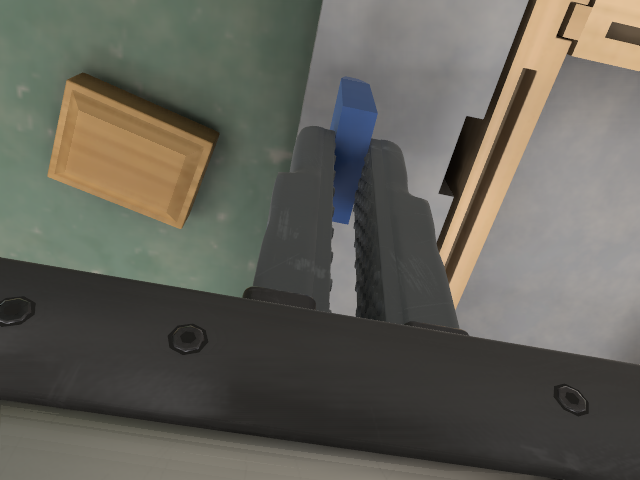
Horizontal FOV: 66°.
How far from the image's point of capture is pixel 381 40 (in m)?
0.194

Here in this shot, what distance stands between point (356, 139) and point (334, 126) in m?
0.017

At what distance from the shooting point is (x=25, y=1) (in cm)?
25.1

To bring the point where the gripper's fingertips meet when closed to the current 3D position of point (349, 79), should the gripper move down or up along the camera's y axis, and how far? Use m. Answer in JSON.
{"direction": "up", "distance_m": 0.032}

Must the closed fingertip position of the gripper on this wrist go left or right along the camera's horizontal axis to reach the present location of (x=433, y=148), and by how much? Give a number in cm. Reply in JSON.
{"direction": "right", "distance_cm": 4.3}

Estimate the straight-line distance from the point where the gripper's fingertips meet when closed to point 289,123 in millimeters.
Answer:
139

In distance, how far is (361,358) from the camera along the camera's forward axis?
0.063 metres

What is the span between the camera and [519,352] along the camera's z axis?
0.069 m

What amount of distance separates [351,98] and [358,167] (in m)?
0.021

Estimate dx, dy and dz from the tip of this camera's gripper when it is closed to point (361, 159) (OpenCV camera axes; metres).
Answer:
(0.004, 0.000, -0.007)

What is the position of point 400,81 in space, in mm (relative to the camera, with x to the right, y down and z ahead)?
(33, -66, 202)

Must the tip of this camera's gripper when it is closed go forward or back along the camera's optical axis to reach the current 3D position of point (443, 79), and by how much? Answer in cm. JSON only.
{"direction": "forward", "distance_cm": 5.1}

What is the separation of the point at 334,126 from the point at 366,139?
1.8 cm

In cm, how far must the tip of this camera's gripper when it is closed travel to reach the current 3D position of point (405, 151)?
7.5

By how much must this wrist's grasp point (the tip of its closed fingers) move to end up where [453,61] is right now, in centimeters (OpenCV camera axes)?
(4.6, -4.8, 4.7)

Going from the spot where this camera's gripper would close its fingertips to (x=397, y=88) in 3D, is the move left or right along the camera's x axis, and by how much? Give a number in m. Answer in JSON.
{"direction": "right", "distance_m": 0.025}

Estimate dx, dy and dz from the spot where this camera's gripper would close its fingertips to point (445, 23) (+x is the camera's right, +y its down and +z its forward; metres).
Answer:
(0.041, -0.061, 0.040)

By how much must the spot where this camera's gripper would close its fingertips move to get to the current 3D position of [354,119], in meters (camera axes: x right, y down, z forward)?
(0.002, -0.010, -0.013)

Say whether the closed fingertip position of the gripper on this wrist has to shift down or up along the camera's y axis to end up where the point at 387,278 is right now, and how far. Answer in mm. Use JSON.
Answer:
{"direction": "down", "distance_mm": 32}

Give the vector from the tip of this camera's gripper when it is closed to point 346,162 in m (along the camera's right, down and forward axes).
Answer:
(0.000, 0.001, -0.007)
